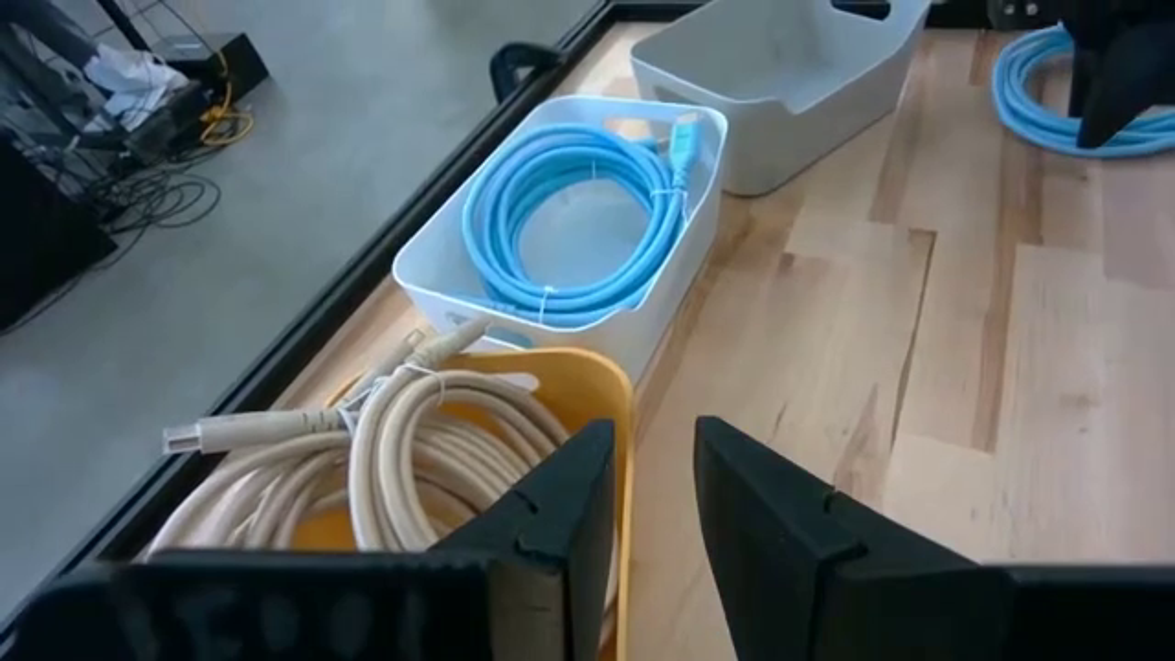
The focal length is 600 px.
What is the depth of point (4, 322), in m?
1.97
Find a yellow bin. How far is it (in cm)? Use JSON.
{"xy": [584, 388], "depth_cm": 27.6}
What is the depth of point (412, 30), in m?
3.00
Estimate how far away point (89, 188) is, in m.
2.39
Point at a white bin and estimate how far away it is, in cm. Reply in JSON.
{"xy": [790, 63], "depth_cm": 52.5}
